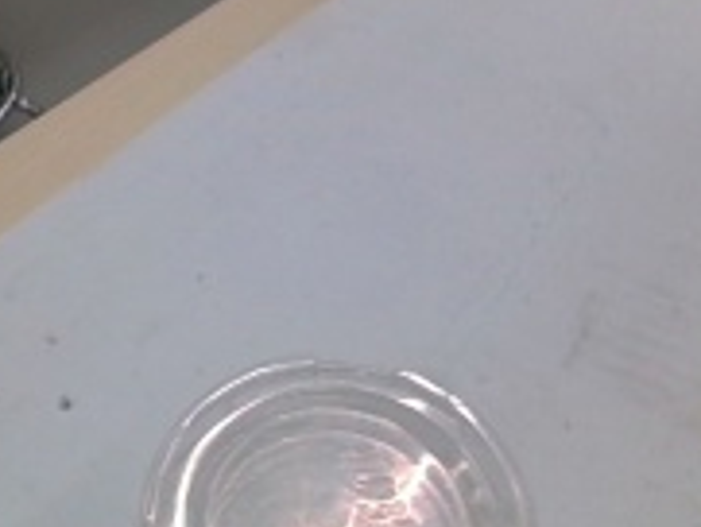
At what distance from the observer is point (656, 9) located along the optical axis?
57.9cm

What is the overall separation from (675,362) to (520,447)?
8.5cm

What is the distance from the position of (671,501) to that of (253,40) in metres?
0.371

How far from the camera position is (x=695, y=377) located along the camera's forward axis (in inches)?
14.37

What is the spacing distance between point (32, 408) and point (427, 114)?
26.7 centimetres

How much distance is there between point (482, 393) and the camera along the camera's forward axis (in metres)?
0.348

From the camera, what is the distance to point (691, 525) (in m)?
0.318

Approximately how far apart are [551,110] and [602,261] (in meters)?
0.117

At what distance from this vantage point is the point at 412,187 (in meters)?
0.431

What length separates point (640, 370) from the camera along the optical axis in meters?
0.365

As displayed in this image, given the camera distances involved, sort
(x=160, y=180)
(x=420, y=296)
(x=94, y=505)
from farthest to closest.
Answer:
(x=160, y=180) → (x=420, y=296) → (x=94, y=505)

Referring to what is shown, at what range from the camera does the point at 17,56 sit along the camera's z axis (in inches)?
60.13

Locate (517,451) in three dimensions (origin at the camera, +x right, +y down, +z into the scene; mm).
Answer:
(62, 71, 331)

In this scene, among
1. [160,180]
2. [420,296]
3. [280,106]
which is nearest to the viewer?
[420,296]

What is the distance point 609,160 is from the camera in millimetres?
460

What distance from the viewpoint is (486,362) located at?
1.180 feet

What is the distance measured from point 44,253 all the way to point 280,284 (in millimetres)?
110

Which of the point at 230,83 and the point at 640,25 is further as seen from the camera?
the point at 640,25

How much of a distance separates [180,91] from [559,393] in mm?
286

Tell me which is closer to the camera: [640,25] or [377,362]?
[377,362]

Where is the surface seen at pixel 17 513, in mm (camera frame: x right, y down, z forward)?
(-118, 89, 291)

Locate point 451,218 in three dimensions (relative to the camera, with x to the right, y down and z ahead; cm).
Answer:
(4.8, -2.2, 41.7)

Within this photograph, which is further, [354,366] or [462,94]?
[462,94]
